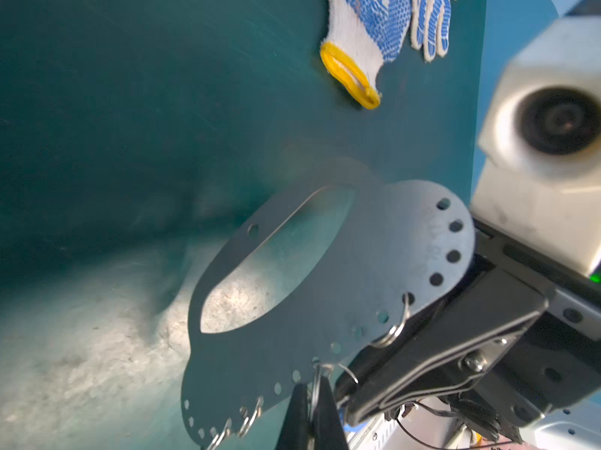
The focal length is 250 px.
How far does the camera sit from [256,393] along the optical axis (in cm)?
10.1

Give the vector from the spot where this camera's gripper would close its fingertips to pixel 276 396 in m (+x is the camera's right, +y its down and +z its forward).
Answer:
(-0.011, 0.005, 0.009)

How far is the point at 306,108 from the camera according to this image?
0.20m

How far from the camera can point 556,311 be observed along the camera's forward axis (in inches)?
3.88

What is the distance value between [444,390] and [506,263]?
59 mm

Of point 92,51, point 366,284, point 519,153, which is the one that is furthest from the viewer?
point 92,51

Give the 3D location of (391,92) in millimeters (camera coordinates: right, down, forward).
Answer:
(98, -130, 280)

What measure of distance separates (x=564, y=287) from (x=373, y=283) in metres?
0.08

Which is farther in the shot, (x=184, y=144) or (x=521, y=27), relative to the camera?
(x=521, y=27)

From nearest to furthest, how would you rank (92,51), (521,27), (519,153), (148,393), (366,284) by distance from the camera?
(519,153)
(366,284)
(92,51)
(148,393)
(521,27)

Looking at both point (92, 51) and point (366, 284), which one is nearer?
point (366, 284)

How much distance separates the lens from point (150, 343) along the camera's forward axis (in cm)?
14.1

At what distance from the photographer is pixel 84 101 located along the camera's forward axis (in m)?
0.12

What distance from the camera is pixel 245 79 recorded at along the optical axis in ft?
0.55

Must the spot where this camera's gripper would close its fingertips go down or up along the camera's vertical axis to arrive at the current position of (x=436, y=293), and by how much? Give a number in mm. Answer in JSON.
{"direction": "up", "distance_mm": 38}

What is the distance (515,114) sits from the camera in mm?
69

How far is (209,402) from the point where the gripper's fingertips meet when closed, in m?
0.05

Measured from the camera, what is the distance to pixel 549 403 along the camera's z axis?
10.1cm

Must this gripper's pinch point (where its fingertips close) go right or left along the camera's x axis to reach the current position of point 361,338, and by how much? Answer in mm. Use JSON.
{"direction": "right", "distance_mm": 21}

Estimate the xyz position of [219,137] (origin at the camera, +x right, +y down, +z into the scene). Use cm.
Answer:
(-4.9, -4.8, 16.0)

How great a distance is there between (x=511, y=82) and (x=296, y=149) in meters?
0.15

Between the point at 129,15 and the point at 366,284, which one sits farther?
the point at 129,15

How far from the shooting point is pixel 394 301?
0.289 feet

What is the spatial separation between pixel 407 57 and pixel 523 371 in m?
0.30

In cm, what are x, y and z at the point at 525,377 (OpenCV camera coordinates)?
(10.4, 6.5, 10.7)

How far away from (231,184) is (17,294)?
0.11 meters

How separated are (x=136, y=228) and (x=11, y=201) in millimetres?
43
